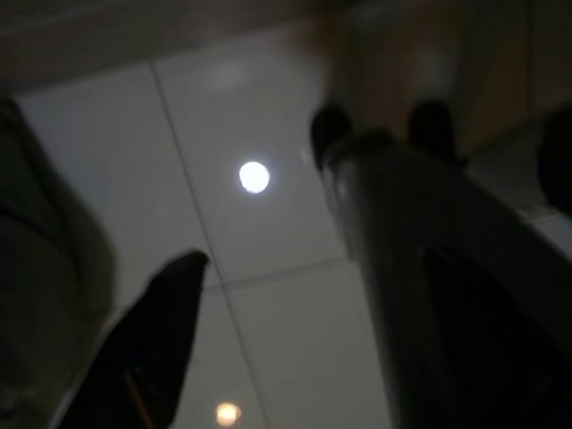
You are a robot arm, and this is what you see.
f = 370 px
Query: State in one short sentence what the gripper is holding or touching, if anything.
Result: The gripper does not appear to be holding anything.
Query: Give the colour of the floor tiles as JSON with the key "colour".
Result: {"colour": "grey"}
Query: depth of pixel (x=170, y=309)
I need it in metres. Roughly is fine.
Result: About 0.08 m.
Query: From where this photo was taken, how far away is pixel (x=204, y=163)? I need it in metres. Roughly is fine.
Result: It's 0.60 m away.
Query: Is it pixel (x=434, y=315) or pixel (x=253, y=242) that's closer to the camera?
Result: Pixel (x=434, y=315), I think.
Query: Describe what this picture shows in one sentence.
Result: A dim, blurry view looks down at a shiny tiled floor with bright light reflections, dark gripper fingers at the bottom, and what look like a person's legs and dark shoes at the upper right.
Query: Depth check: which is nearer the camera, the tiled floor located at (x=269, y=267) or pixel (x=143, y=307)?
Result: Pixel (x=143, y=307), it seems.
